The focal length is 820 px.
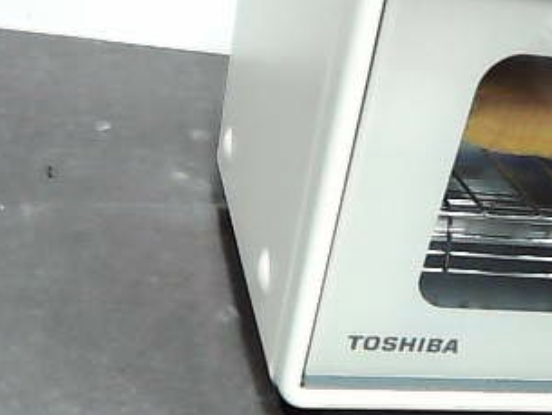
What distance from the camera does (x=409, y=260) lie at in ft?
0.881

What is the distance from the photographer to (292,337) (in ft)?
0.913

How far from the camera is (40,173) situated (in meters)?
0.487

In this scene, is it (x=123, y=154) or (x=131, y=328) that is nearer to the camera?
(x=131, y=328)

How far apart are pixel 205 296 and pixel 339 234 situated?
0.147 metres

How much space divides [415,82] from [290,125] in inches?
2.53

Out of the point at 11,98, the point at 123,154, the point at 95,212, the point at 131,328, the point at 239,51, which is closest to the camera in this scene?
the point at 131,328

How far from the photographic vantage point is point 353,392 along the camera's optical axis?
29.1 cm

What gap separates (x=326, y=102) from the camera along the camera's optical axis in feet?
0.807

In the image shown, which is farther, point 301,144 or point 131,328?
point 131,328

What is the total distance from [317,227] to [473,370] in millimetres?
88

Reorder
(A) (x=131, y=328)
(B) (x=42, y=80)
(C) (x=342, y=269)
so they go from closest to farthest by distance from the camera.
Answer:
1. (C) (x=342, y=269)
2. (A) (x=131, y=328)
3. (B) (x=42, y=80)

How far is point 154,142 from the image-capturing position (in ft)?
1.811

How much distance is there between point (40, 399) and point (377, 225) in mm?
149

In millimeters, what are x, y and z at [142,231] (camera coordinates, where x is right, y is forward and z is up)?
(-72, 441, -13)

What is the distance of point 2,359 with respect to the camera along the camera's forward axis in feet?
1.076

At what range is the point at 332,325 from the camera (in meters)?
0.278

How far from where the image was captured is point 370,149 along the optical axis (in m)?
0.246

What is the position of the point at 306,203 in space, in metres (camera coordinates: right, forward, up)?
(0.010, 0.263, 0.001)

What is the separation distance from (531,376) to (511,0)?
0.142 meters

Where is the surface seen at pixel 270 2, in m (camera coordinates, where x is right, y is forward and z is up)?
(-0.002, 0.334, 0.080)

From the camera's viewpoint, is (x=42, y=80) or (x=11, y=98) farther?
(x=42, y=80)

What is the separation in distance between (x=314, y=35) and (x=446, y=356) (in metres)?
0.121
